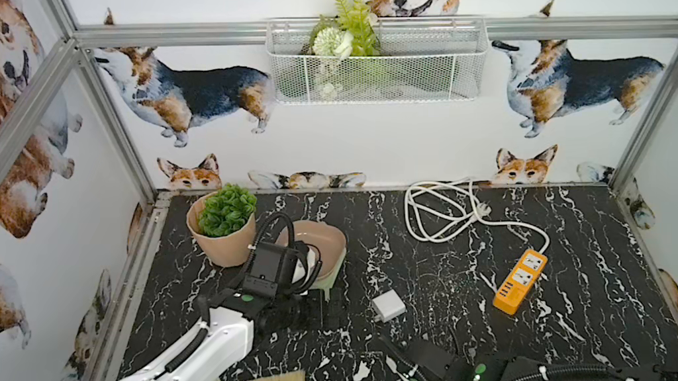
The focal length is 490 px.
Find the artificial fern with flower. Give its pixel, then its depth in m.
(346, 38), 0.832 m
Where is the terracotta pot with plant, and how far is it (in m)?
(222, 222), 1.021 m
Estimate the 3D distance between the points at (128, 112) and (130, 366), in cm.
54.5
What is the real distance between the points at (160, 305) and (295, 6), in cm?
65.6
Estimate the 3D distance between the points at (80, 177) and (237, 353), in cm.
57.3
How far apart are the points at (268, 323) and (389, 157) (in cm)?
67.9
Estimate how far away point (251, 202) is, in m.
1.04
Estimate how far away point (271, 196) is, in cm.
124.6
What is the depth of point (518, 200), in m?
1.23
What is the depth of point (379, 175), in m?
1.26
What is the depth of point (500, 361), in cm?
63.5
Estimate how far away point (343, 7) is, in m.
0.81
